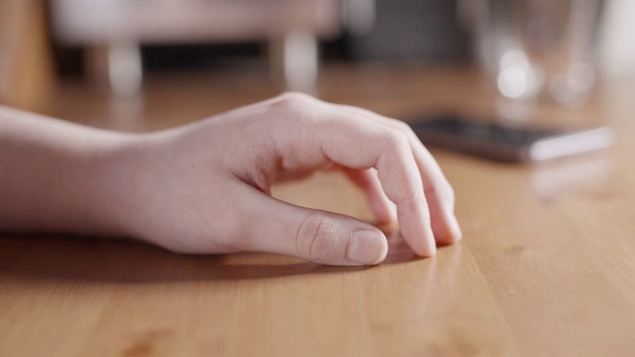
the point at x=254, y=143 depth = 0.37 metres.
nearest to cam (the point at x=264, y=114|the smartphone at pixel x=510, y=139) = The point at x=264, y=114.
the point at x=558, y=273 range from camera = 0.35 metres.
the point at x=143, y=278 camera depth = 0.35 metres.
